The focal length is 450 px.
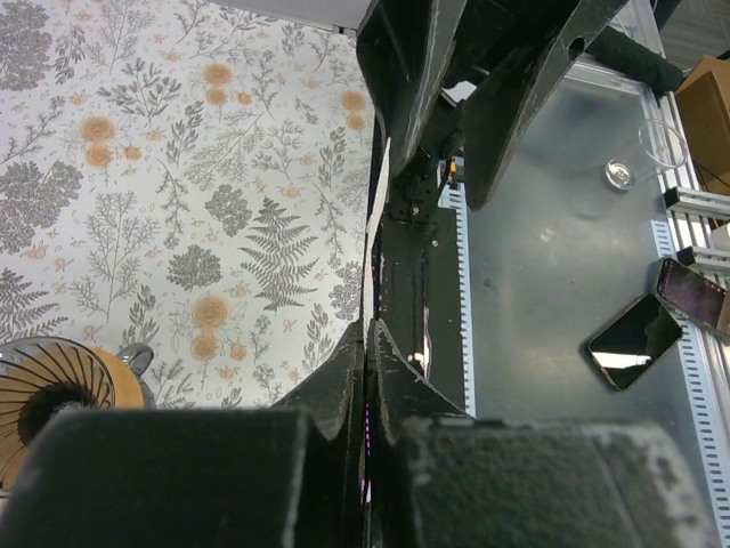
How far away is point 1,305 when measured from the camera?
1.563 ft

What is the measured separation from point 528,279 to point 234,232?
0.414m

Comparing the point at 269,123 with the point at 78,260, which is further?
the point at 269,123

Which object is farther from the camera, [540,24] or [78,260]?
[78,260]

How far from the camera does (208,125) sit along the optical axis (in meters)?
0.614

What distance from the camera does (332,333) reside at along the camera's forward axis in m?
0.552

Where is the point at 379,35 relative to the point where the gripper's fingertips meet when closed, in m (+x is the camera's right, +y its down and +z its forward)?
(0.006, -0.133, 0.061)

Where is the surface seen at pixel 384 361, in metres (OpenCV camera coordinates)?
(0.003, 0.021, 0.108)

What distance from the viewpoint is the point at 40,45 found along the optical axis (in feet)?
1.958

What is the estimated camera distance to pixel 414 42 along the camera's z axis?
0.192 meters

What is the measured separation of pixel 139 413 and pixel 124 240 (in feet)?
1.882

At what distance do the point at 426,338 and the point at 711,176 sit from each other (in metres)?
1.285

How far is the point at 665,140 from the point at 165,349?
2.970ft

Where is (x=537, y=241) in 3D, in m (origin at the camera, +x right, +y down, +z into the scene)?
(0.251, -0.051, 0.674)

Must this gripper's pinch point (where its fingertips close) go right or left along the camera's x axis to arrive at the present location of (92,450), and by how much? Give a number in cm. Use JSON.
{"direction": "left", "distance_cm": 1.8}

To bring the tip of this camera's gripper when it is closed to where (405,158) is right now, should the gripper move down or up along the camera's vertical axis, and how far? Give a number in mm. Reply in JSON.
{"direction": "up", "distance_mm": 68}

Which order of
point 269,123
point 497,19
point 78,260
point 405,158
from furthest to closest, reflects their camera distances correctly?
point 269,123 → point 78,260 → point 497,19 → point 405,158

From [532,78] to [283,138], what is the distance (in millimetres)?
493

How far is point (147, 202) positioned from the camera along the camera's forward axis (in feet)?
1.820

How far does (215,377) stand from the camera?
502 mm

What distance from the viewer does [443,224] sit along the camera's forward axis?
0.643 metres

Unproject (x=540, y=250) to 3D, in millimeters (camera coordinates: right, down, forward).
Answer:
(252, -37, 669)

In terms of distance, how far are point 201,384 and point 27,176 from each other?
1.081ft

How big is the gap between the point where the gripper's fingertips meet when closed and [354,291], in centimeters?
43.0

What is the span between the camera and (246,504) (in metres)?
0.029

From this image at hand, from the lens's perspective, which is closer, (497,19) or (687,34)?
(497,19)

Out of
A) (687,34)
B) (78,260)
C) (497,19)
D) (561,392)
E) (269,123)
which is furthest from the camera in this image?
(687,34)
